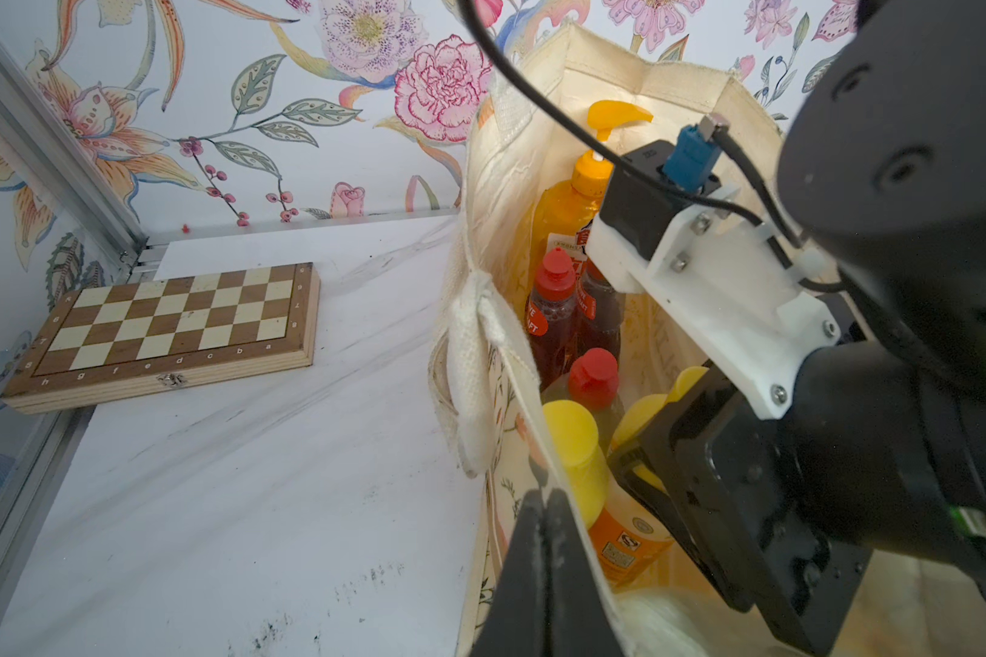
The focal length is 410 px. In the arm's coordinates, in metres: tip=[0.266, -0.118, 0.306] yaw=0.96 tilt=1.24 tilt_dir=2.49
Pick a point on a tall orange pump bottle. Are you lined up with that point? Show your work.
Tall orange pump bottle: at (576, 207)
Spot straight below the gripper: (503, 647)
Error right in the picture ≈ 0.037 m
Error up in the picture ≈ 0.248 m
Picture right, in the arm's axes = (cos(yaw), sin(yaw)) = (cos(0.96), sin(0.96)) = (0.574, 0.819)
Picture up, in the arm's axes = (-sin(yaw), cos(yaw)) = (-0.819, 0.574)
Move = error right · picture right + error up · picture up = 0.037 · (0.574, 0.819) + 0.248 · (-0.819, 0.574) = (-0.182, 0.173) m
Target = tip + move = (0.266, -0.118) + (-0.182, 0.173) = (0.084, 0.055) m
Length of the move = √((-0.182)² + 0.173²) = 0.251 m
Lined up (within 0.02 m)? 0.251 ≥ 0.02, so no
